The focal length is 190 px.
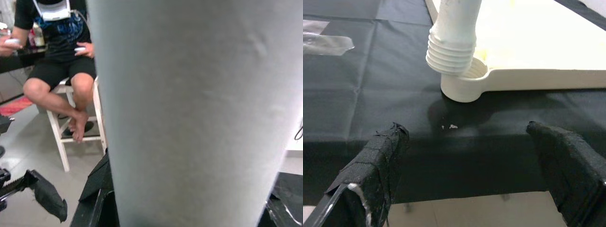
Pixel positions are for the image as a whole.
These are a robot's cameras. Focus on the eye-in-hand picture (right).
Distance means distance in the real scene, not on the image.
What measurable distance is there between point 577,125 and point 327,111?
0.292 metres

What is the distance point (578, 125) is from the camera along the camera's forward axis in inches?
9.34

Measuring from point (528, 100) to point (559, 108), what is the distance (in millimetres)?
42

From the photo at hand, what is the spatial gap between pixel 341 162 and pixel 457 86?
0.147 meters

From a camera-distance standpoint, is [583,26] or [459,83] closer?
[459,83]

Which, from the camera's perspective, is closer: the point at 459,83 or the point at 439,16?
the point at 439,16

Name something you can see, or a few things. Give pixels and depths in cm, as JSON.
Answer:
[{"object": "socket", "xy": [464, 87], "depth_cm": 22.1}]

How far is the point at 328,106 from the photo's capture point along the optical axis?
206 millimetres

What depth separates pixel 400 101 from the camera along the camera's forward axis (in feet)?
0.743

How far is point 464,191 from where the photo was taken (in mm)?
245

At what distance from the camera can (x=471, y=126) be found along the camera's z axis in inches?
8.40

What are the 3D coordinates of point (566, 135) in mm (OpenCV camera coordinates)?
(45, 9, 77)

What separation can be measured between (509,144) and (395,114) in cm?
13.3

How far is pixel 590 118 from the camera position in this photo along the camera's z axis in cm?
25.0

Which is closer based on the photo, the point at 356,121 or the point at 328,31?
the point at 356,121

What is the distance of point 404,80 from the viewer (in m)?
0.254

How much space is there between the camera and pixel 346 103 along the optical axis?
0.213 meters

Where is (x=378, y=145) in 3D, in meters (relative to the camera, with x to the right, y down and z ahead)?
(-0.030, 0.013, 0.074)
